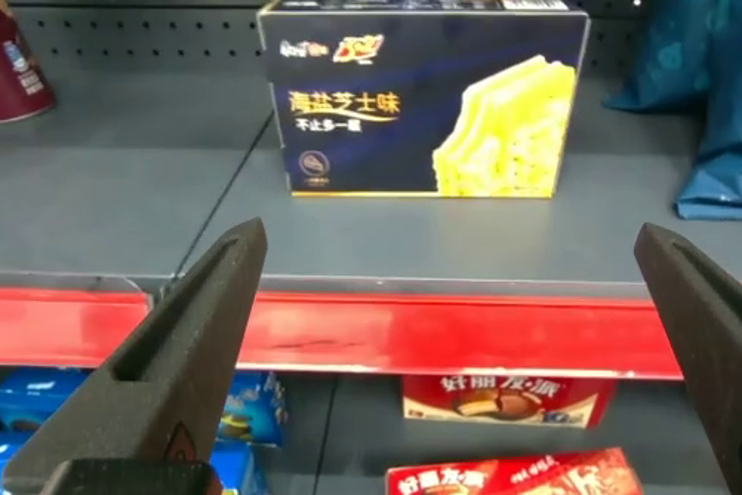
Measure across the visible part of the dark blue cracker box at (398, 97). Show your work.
Actual span: about 16.6 cm
Edge pixels: (273, 97), (573, 97)
Span in pixels = 573 - 273 = 300 px
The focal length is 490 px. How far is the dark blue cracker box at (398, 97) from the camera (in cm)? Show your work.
Depth = focal length * actual span / span in pixels = 490 * 16.6 / 300 = 27.1 cm
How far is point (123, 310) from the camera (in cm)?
24.6
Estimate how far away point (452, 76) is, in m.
0.260
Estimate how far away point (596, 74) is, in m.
0.473
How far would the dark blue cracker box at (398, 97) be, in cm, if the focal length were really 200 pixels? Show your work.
Depth = focal length * actual span / span in pixels = 200 * 16.6 / 300 = 11.1 cm
